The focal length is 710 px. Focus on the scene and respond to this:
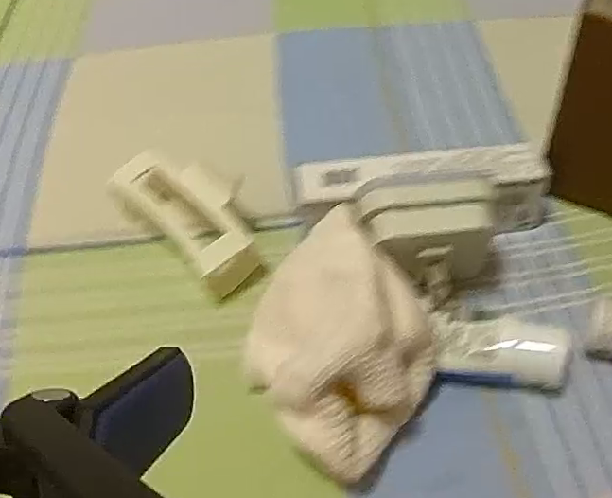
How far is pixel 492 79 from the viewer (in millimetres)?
448

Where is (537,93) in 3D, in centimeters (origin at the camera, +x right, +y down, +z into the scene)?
(15.1, -10.2, 43.7)

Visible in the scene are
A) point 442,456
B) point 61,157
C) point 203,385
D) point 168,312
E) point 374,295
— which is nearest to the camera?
point 374,295

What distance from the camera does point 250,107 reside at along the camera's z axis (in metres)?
0.43

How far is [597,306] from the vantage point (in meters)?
0.30

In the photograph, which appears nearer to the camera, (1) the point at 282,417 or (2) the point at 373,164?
(1) the point at 282,417

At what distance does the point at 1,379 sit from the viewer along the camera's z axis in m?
0.32

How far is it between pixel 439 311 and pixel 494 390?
0.04 meters

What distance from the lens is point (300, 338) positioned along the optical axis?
0.27 meters

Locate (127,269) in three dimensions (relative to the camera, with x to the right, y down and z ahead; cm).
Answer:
(-9.2, 1.1, 35.6)

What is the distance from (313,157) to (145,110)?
0.12m

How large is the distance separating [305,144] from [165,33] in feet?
0.52

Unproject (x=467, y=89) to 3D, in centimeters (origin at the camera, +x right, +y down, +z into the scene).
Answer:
(10.4, -10.3, 44.0)

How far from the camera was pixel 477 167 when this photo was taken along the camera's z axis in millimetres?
344

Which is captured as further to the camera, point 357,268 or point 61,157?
point 61,157

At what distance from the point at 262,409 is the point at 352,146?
0.17 m

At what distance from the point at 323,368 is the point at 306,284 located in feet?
0.15

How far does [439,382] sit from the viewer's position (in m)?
0.31

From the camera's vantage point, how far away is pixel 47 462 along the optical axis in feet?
0.27

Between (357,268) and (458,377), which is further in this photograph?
(458,377)

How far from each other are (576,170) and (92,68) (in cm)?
32.2

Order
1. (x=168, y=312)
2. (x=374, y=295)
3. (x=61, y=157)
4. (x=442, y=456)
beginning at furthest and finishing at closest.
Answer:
(x=61, y=157), (x=168, y=312), (x=442, y=456), (x=374, y=295)

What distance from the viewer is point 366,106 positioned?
0.43m
